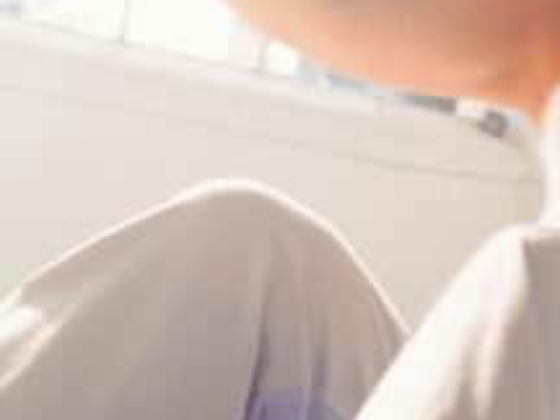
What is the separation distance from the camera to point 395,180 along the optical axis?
1.99m

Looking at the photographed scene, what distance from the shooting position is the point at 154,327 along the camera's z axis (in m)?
0.58

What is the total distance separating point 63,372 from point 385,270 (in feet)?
4.75

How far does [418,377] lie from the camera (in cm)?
42

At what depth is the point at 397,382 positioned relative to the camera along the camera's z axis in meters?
0.44

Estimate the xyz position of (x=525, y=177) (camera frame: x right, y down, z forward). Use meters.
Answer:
(0.43, -0.06, 2.12)

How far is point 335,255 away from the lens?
644 millimetres

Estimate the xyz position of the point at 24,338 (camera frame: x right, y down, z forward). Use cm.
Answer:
(-11, 6, 57)

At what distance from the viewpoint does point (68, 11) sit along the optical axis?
194 cm

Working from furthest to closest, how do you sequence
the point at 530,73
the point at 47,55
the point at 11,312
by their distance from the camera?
the point at 47,55 → the point at 530,73 → the point at 11,312

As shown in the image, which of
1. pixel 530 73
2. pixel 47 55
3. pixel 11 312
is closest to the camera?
pixel 11 312

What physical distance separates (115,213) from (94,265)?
118 cm

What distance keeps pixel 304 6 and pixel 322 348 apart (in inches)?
12.4

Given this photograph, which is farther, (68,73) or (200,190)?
(68,73)

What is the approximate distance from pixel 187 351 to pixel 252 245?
0.06 meters

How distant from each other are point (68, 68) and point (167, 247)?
1174 mm

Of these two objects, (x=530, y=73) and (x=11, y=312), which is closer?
(x=11, y=312)

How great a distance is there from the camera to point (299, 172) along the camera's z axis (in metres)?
1.90

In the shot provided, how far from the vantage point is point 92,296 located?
58 cm

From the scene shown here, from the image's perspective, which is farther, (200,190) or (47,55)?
(47,55)

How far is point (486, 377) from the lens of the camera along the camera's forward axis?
408 mm

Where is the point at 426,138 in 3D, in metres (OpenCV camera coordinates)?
(0.24, -0.12, 2.02)

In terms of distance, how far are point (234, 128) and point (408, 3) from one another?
96 centimetres
